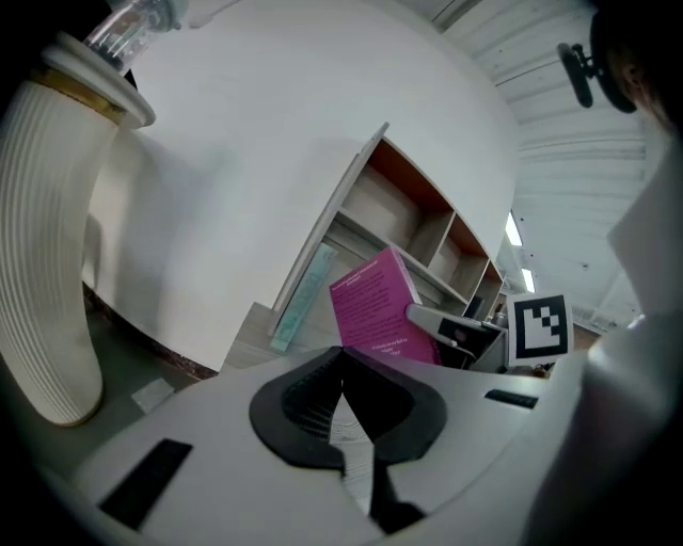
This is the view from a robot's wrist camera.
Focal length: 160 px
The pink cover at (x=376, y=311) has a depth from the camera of 0.254 metres.
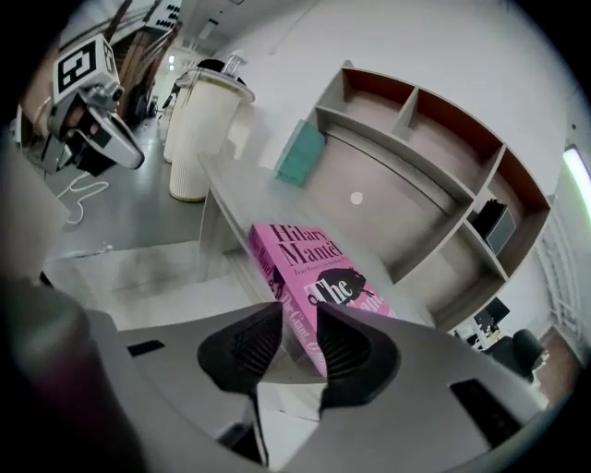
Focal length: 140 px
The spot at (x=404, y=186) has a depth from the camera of 0.418 metres.
